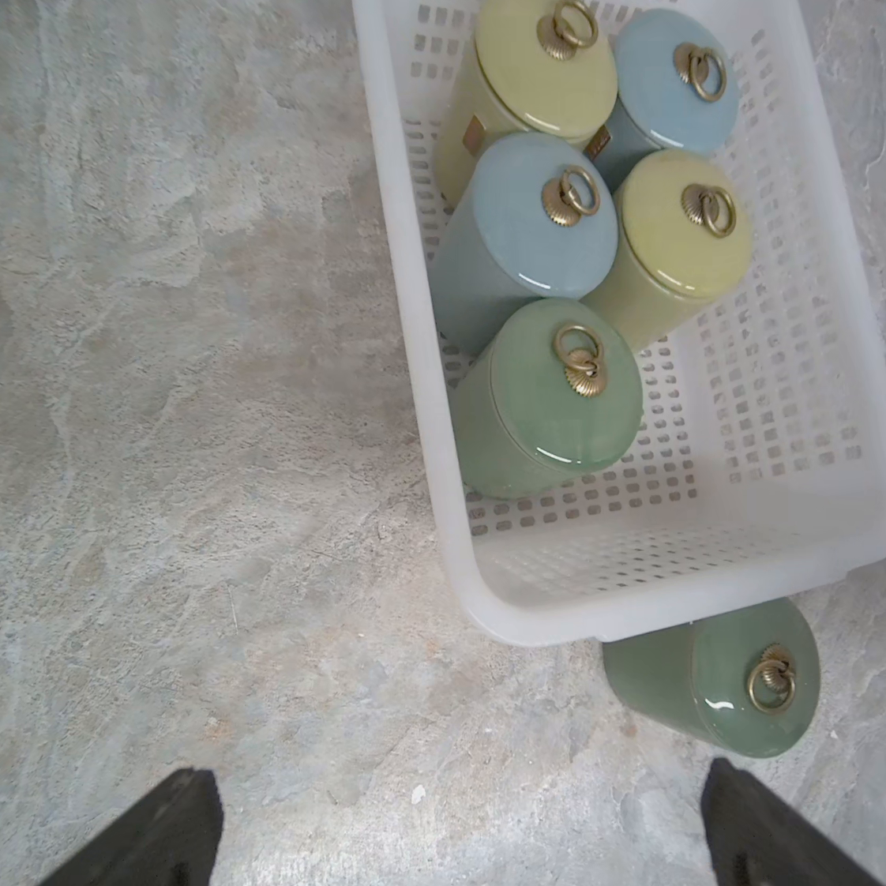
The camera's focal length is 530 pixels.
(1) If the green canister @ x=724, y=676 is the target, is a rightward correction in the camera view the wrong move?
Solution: No.
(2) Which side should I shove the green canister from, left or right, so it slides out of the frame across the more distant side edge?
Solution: Right.
